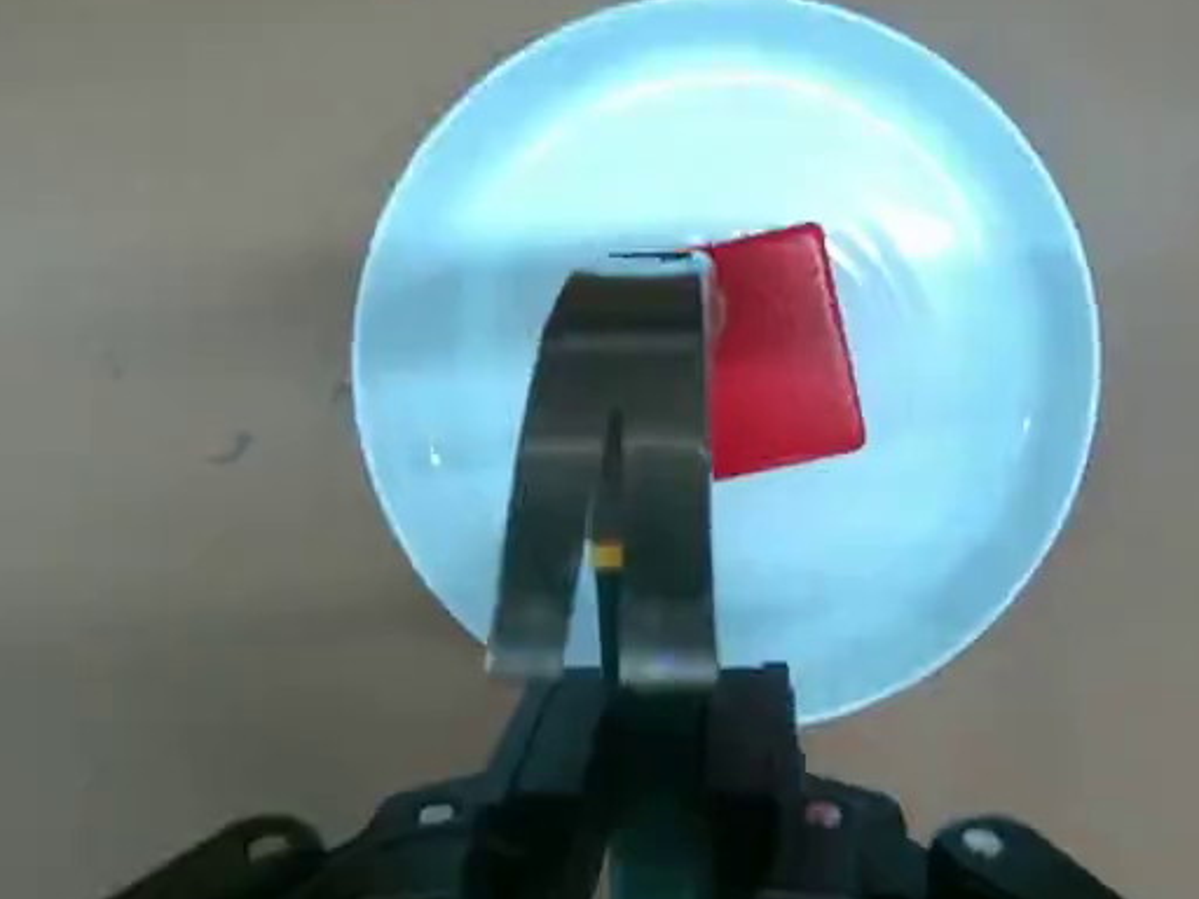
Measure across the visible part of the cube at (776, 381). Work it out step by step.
Actual size ≈ 4.8 cm
Opposite edges: (750, 238), (792, 464)
Size in pixels = √((792 - 750)² + (464 - 238)²) = 230 px
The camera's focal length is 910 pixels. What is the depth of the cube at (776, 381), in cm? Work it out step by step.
Distance = focal length · actual size / size in pixels = 910 · 4.8 / 230 = 19.0 cm
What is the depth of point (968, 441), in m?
0.243
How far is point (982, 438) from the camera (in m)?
0.243
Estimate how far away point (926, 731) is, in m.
0.262
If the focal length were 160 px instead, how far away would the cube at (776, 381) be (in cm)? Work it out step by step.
Distance = focal length · actual size / size in pixels = 160 · 4.8 / 230 = 3.3 cm
